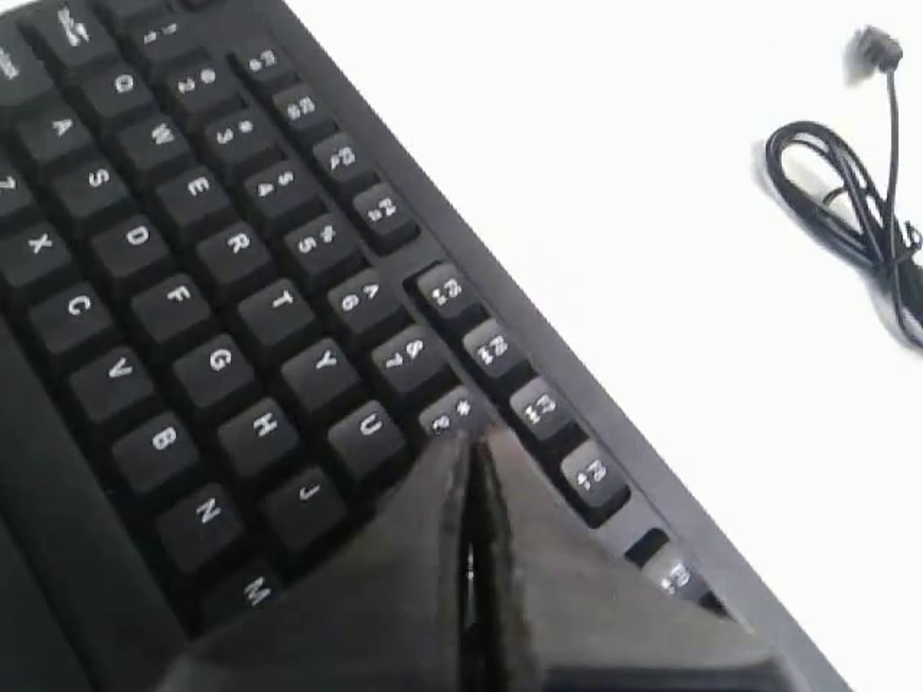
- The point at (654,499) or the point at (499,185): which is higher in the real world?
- the point at (654,499)
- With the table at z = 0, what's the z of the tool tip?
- 2.6 inches
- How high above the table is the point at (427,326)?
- 0.8 inches
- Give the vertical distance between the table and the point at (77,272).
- 0.8 inches
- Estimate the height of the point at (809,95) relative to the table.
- 0.0 inches
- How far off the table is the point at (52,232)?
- 0.9 inches
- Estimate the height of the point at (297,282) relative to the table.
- 0.8 inches
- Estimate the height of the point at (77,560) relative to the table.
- 0.8 inches
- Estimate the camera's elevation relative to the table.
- 7.3 inches
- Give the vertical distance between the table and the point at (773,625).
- 0.9 inches
